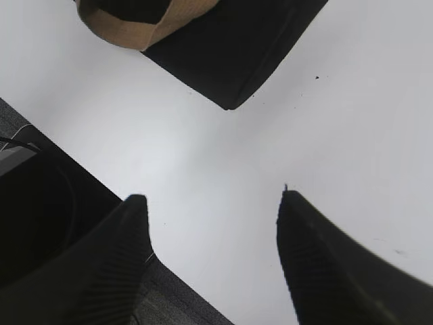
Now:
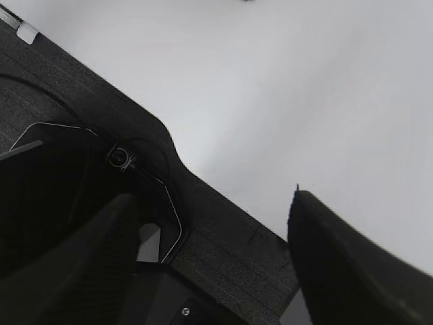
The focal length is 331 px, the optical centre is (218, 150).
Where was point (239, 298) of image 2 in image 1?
hidden
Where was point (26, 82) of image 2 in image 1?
hidden
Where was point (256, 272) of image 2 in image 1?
hidden
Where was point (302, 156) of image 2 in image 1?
[269, 257]
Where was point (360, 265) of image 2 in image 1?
on the gripper
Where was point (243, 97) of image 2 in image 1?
[221, 199]
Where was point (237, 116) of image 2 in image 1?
[214, 216]
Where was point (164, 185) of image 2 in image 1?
hidden
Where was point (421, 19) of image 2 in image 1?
[392, 141]
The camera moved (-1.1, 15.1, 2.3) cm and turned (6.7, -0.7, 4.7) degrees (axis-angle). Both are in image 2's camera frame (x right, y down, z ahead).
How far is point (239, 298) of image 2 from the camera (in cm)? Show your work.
In image 1: hidden, so can't triangulate
Estimated depth ≈ 98.0 cm
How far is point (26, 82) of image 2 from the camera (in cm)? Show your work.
In image 1: hidden, so can't triangulate
Estimated depth ≈ 98.3 cm
